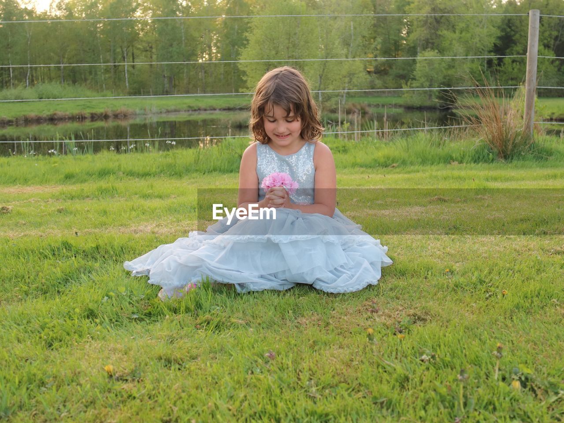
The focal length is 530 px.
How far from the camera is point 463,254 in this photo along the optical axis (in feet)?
9.98

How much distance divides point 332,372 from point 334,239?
1.01m

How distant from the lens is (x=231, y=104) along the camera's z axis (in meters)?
16.8

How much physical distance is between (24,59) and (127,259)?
17467 mm

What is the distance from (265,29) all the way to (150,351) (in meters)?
11.0

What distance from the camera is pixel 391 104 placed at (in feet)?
52.0

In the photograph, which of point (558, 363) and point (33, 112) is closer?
point (558, 363)

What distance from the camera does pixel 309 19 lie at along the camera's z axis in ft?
37.7

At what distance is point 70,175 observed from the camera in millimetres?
6035

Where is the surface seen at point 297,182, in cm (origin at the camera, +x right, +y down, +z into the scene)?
(9, -17, 306)

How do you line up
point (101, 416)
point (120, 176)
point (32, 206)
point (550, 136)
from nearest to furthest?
point (101, 416)
point (32, 206)
point (120, 176)
point (550, 136)

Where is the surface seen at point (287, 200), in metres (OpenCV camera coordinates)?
(0.03, -0.06, 2.86)

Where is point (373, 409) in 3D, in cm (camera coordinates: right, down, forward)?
(28, 60, 159)

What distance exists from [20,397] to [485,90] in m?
6.44

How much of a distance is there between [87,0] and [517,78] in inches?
679

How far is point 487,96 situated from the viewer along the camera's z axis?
630 centimetres

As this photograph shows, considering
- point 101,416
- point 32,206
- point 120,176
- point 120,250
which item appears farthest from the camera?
point 120,176

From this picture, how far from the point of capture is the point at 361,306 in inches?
92.1

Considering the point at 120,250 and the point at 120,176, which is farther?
the point at 120,176

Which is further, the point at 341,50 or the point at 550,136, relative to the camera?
the point at 341,50

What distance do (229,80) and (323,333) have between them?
1194 cm

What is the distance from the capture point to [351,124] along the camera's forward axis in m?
12.7

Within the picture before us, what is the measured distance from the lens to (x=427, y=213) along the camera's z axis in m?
4.08
